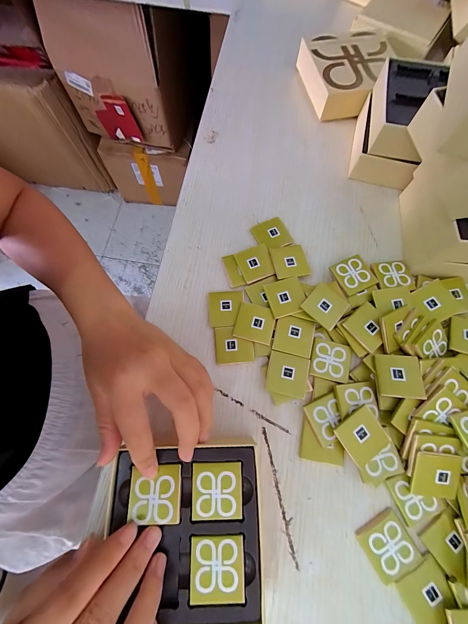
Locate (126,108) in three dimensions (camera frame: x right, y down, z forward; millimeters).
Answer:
(-335, -632, 791)

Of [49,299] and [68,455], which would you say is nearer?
[68,455]

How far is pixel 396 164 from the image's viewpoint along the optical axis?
0.278 meters

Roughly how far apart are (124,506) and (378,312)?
0.853 feet

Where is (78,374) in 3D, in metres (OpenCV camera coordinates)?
(-0.207, 0.083, 0.338)

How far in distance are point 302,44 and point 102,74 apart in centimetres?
67.2

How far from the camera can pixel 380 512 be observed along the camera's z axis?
20.6 centimetres

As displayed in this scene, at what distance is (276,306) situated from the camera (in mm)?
247

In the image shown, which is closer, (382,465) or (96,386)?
(96,386)

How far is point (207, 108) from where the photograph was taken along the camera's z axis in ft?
1.091

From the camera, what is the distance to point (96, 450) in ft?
1.090

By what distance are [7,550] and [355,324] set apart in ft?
1.544

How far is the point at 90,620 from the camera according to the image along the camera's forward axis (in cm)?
13.7

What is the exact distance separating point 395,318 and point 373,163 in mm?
181

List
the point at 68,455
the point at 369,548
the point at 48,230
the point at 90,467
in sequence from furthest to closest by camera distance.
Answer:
the point at 90,467, the point at 68,455, the point at 48,230, the point at 369,548

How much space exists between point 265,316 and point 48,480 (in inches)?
12.68

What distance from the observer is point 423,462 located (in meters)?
0.202

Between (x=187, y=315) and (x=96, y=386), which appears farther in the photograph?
(x=187, y=315)

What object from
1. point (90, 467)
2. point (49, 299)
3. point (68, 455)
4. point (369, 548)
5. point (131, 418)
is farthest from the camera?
point (49, 299)

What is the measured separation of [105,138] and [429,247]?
1.086m

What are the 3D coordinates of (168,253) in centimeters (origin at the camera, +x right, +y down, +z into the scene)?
(-7.1, -6.3, 27.6)

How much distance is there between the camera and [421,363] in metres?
0.226

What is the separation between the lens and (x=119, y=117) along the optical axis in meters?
0.823
